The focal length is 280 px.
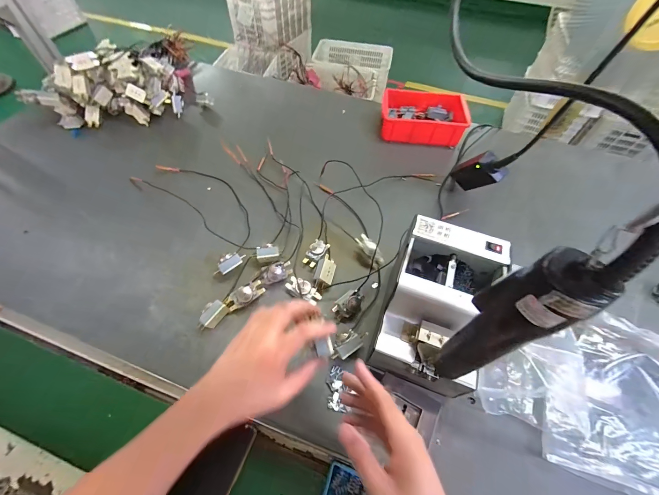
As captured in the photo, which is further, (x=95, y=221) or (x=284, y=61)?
(x=284, y=61)

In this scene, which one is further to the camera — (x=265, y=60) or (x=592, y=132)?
(x=265, y=60)

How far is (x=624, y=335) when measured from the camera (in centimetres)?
40.7

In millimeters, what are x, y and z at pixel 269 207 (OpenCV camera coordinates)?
(-120, -80, 571)

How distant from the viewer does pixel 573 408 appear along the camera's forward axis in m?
0.36

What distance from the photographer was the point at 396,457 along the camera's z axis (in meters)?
0.24

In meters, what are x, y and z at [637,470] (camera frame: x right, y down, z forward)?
(0.378, 0.273, 0.348)

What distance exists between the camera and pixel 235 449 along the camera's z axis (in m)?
0.37

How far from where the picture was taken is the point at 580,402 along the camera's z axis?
1.181 feet

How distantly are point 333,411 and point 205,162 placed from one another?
1.959ft

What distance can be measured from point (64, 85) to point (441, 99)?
2.901 ft

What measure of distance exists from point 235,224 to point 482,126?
65.4cm

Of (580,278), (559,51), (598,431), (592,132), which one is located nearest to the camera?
(580,278)

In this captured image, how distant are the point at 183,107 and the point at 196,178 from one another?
252 millimetres

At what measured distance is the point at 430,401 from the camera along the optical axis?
36.7 centimetres

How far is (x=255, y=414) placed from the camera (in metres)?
0.28

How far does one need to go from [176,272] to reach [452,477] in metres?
0.49

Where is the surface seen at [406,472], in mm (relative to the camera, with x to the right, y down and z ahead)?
(65, 188, 238)

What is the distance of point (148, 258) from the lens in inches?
19.50

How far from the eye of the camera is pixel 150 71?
2.189 feet

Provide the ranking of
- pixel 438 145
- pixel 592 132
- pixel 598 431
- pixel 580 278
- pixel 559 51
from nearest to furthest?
pixel 580 278 < pixel 598 431 < pixel 438 145 < pixel 559 51 < pixel 592 132

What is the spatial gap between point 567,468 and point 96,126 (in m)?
1.07

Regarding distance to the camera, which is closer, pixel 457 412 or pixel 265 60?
pixel 457 412
